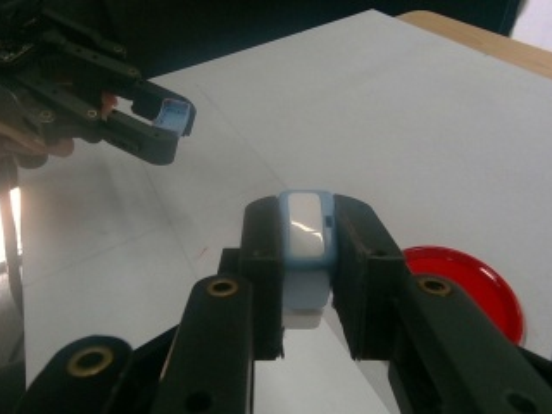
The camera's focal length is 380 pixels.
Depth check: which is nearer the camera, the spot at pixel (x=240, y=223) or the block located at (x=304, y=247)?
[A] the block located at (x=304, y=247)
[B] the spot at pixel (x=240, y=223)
[A] the block located at (x=304, y=247)
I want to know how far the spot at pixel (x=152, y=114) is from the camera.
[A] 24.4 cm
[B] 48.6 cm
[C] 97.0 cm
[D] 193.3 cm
[A] 24.4 cm
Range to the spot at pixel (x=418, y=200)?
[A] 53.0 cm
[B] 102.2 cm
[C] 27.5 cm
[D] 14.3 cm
[C] 27.5 cm
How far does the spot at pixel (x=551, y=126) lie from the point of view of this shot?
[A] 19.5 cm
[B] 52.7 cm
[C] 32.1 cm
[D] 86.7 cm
[C] 32.1 cm
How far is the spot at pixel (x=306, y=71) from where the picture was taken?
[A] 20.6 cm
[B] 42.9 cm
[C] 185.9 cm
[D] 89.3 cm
[B] 42.9 cm
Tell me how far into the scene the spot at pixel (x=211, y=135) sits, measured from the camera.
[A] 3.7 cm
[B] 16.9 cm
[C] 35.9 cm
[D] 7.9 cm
[C] 35.9 cm
